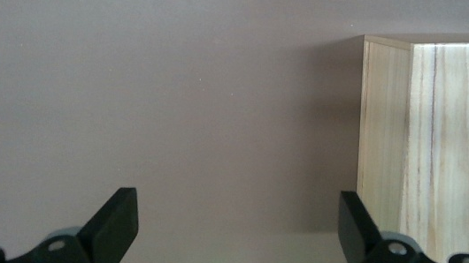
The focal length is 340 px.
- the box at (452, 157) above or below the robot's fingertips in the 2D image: above
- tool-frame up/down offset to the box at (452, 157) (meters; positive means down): 0.066
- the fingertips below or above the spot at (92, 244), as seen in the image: above
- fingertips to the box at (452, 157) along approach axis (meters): 0.289
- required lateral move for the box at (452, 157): right
